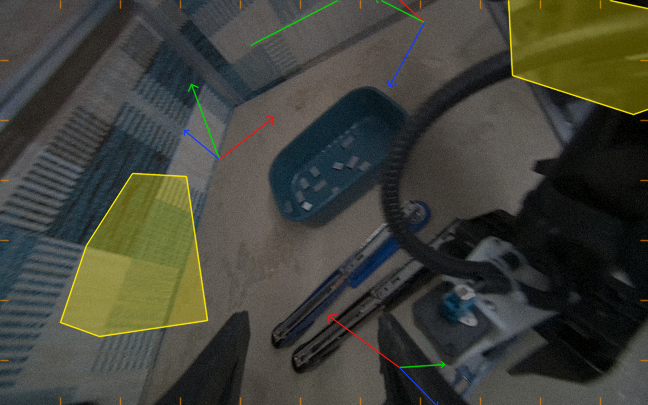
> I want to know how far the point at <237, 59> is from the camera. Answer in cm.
It's 72.3 cm away.
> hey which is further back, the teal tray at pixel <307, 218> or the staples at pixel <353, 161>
The staples is farther.
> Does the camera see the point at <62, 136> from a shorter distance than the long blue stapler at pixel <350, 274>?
nope
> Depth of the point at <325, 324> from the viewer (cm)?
Around 33.1 cm.
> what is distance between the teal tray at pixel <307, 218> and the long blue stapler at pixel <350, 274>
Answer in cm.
It's about 9.6 cm.
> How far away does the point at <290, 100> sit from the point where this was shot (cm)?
Depth: 63.7 cm.
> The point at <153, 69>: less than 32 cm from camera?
nope
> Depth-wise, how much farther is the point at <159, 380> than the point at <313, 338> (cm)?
Close to 14.3 cm.
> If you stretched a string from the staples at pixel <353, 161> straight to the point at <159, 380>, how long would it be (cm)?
Roughly 55.1 cm in a straight line.
